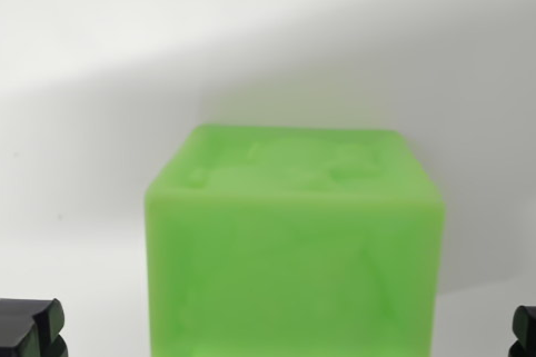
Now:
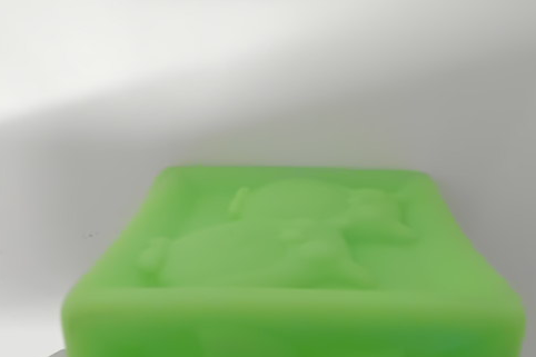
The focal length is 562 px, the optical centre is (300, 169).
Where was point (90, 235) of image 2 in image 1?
[135, 181]
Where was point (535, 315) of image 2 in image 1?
[481, 245]
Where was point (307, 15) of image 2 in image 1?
[302, 10]
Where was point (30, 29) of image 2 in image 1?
[93, 21]
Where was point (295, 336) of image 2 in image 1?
[293, 223]
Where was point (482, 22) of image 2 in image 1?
[434, 15]
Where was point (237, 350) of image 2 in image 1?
[254, 234]
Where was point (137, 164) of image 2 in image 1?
[172, 125]
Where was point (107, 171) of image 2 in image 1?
[149, 131]
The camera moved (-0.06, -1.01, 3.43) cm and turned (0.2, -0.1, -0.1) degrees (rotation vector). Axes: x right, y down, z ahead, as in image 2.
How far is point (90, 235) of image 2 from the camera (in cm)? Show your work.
Same point in image 1: (135, 181)
Lens distortion: small
Corrected for the turn = (135, 181) rotated by (-0.2, 0.1, 0.1) degrees = (136, 183)
Disparity in y = 183 - 235 = -52 px
Pixels from centre = 183 - 169 = 14 px
Depth = (focal length * move down - pixels from centre * move ahead) / disparity = (562 * (-1.01) - 14 * 3.43) / (-52) = (-567.62 - 48.02) / (-52) = -615.64 / (-52) = 11.8 cm
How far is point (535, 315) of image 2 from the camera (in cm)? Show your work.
Same point in image 1: (481, 245)
Lens distortion: small
Corrected for the turn = (481, 245) rotated by (-0.2, 0.1, 0.1) degrees = (482, 247)
Disparity in y = 247 - 315 = -68 px
Pixels from centre = 247 - 169 = 78 px
Depth = (focal length * move down - pixels from centre * move ahead) / disparity = (562 * (-1.01) - 78 * 3.43) / (-68) = (-567.62 - 267.54) / (-68) = -835.16 / (-68) = 12.3 cm
